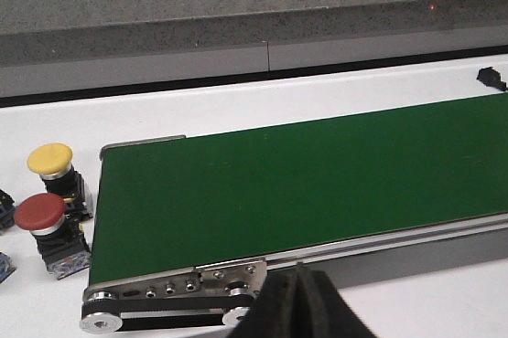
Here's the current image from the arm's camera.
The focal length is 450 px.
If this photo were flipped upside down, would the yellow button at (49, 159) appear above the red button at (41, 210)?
no
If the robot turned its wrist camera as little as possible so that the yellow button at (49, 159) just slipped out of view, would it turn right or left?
right
